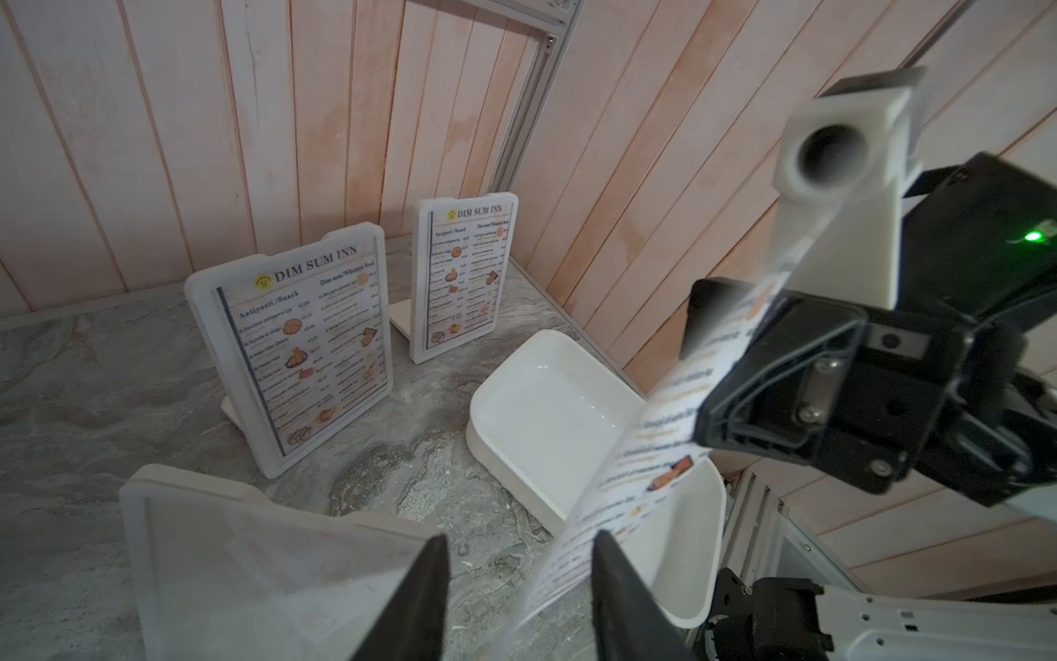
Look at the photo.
| estimated width of the Special Menu holder at (292,313) | 161 mm |
| range to the Special Menu holder at (292,313) | 321 mm |
